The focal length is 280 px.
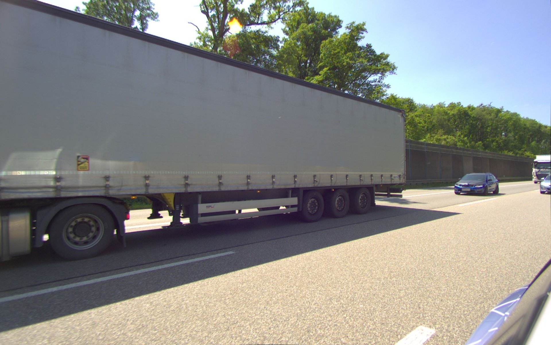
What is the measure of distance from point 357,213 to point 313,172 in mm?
2931

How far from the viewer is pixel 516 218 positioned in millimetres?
9136

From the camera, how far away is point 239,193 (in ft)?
24.4

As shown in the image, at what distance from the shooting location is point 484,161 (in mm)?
45589

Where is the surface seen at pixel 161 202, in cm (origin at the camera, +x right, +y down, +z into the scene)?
(-294, 85, 760)

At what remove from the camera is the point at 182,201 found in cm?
626

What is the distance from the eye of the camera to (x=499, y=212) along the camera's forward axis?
1042cm

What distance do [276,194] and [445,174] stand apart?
3528 centimetres

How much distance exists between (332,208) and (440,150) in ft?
108

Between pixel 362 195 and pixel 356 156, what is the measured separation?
4.46 ft

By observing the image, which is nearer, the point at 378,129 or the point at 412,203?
the point at 378,129

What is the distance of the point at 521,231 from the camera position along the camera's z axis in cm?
702

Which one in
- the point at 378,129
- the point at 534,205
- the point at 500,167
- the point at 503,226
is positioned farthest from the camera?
the point at 500,167

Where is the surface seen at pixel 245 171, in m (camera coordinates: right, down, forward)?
(-0.64, 0.05, 6.84)

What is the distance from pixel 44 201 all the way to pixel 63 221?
0.48m

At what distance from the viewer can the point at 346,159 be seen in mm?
9317

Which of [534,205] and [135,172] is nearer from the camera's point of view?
[135,172]

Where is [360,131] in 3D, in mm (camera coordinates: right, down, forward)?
(3077, -1262, 9873)

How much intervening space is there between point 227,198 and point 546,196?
20.7 m

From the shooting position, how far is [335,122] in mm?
9079

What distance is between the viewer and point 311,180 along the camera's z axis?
8.33 metres

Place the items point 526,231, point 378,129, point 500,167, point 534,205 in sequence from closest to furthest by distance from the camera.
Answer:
point 526,231, point 378,129, point 534,205, point 500,167

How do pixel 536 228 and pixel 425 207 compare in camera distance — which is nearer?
pixel 536 228
